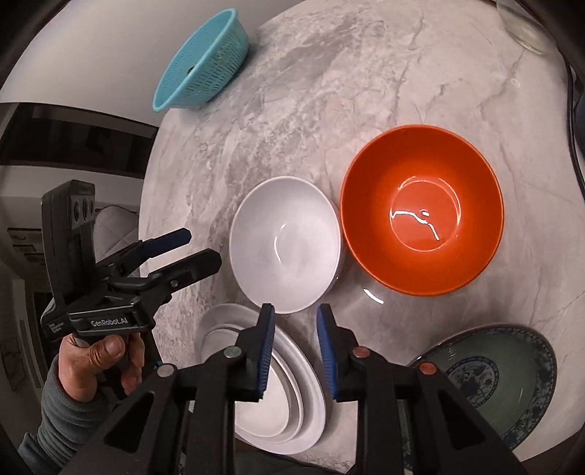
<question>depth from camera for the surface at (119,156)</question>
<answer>248.0 centimetres.</answer>
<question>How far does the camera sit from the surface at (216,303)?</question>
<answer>About 30.4 centimetres.</answer>
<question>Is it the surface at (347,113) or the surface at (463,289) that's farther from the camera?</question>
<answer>That would be the surface at (347,113).</answer>
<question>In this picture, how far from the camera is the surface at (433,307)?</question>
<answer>Looks like 15.4 centimetres.</answer>
